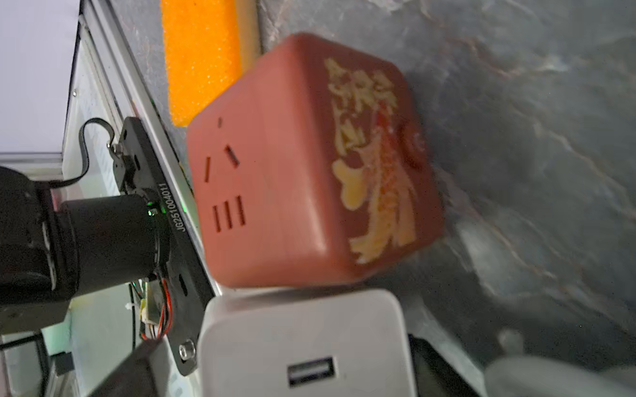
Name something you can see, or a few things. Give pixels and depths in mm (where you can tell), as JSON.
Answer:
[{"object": "plug", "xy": [306, 375]}, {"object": "orange sponge", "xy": [202, 8], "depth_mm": 150}, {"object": "red-brown cube socket", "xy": [306, 167], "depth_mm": 70}]

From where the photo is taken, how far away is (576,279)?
3.50 inches

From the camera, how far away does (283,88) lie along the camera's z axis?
0.236ft

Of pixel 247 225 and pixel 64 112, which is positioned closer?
pixel 247 225

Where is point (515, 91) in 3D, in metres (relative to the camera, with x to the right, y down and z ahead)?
(0.052, -0.027, 0.091)

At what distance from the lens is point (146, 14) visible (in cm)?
23.3

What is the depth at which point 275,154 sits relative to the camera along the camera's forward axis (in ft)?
0.25

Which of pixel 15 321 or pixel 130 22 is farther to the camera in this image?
pixel 130 22

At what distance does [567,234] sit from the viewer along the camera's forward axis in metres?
0.09

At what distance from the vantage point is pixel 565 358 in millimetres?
92

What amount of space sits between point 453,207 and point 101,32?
38.1cm

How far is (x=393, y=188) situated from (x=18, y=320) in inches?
7.97

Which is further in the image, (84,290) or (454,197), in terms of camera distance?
(84,290)

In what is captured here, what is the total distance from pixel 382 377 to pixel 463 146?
0.06m

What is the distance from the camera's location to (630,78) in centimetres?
7.8

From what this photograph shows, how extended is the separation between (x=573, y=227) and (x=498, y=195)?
0.02 m

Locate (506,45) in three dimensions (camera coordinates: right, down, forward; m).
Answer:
(0.050, -0.038, 0.091)

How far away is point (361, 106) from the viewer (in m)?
0.08
